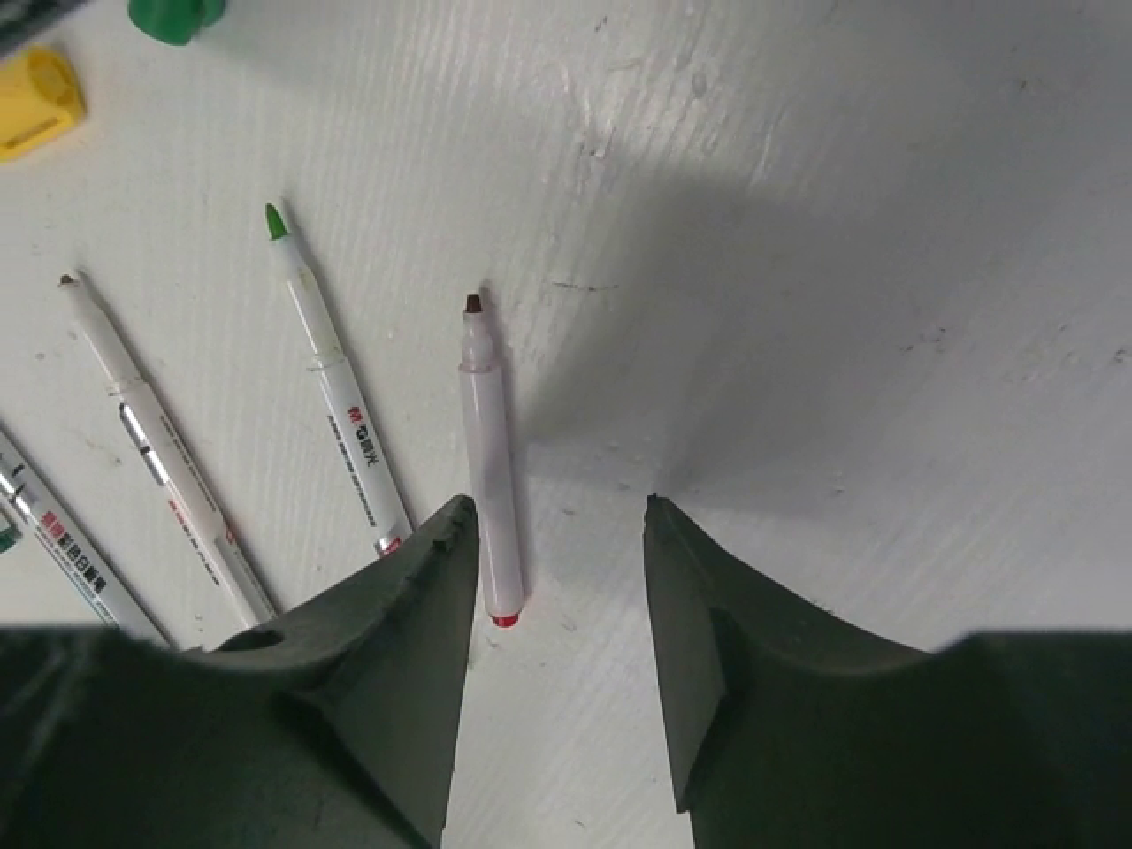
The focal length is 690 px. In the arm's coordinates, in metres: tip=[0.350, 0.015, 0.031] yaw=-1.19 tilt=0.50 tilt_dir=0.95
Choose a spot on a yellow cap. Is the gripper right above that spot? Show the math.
Yellow cap: at (41, 98)
Where the gripper would land: (577, 483)
Error right in the image ≈ -0.114 m
Error up in the image ≈ 0.080 m
Image right, in the arm's axes = (cos(yaw), sin(yaw)) = (cos(-1.19), sin(-1.19)) = (0.372, -0.928)
Image up, in the arm's axes = (-sin(yaw), cos(yaw)) = (0.928, 0.372)
Move = error right × image right + error up × image up = -0.114 × (0.372, -0.928) + 0.080 × (0.928, 0.372) = (0.032, 0.136) m
Target = tip + move = (0.350, 0.015) + (0.032, 0.136) = (0.382, 0.151) m
Distance to move = √(0.032² + 0.136²) = 0.140 m
Lined up (within 0.02 m)? 0.140 ≥ 0.02, so no
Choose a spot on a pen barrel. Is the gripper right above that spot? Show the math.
Pen barrel: at (481, 388)
Where the gripper would land: (577, 483)
Error right in the image ≈ -0.021 m
Error up in the image ≈ 0.022 m
Image right, in the arm's axes = (cos(yaw), sin(yaw)) = (cos(-1.19), sin(-1.19)) = (0.372, -0.928)
Image up, in the arm's axes = (-sin(yaw), cos(yaw)) = (0.928, 0.372)
Move = error right × image right + error up × image up = -0.021 × (0.372, -0.928) + 0.022 × (0.928, 0.372) = (0.013, 0.028) m
Target = tip + move = (0.350, 0.015) + (0.013, 0.028) = (0.363, 0.043) m
Distance to move = √(0.013² + 0.028²) = 0.031 m
Lined up (within 0.02 m)? 0.031 ≥ 0.02, so no
